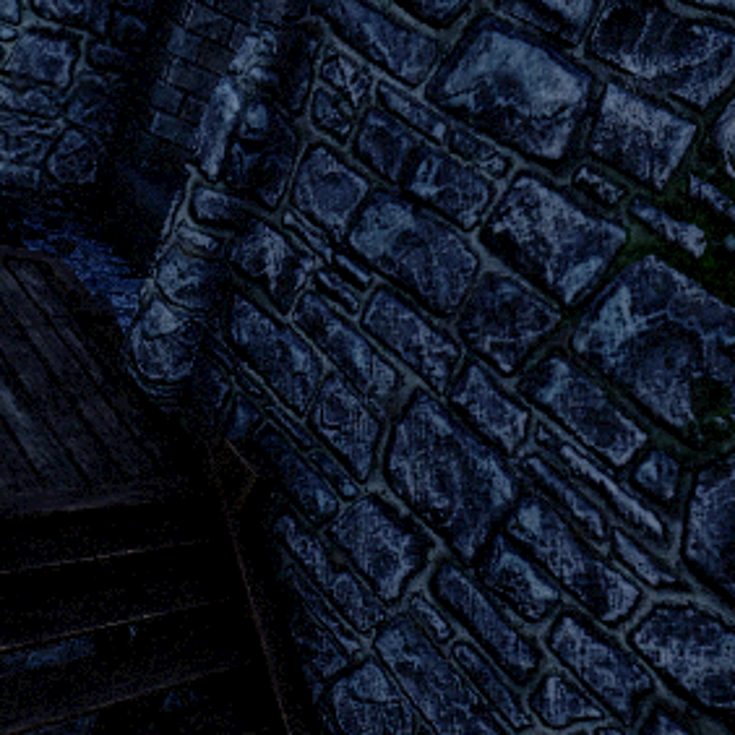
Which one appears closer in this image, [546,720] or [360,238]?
[546,720]

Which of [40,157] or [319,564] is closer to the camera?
[319,564]

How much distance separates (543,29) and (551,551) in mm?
2357

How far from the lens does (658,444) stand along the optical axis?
3631mm

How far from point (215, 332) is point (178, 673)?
7.42 ft

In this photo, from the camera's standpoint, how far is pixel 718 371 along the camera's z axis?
3.49 metres

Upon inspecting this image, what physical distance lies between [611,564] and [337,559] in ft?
5.60

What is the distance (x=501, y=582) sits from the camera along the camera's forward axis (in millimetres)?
4095

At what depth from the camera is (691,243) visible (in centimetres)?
360

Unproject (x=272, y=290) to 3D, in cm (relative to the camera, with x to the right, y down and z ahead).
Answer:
(-60, -44, 527)

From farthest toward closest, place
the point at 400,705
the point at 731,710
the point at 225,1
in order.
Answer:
the point at 225,1 → the point at 400,705 → the point at 731,710

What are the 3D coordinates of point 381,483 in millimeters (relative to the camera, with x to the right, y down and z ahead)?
(72, 671, 4634)

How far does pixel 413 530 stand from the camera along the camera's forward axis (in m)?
4.47

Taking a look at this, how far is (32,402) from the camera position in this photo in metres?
5.38

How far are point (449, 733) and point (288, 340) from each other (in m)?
2.48

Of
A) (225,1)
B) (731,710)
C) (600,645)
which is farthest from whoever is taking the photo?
(225,1)

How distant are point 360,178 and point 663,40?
165cm

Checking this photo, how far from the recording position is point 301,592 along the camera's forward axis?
504cm

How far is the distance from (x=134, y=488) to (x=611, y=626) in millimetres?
2893

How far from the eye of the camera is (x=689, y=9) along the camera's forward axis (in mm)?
3672

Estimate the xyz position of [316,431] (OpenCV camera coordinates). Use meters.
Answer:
(-0.31, 0.41, 4.99)

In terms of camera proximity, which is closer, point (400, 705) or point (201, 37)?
point (400, 705)

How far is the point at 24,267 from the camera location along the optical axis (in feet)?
22.7
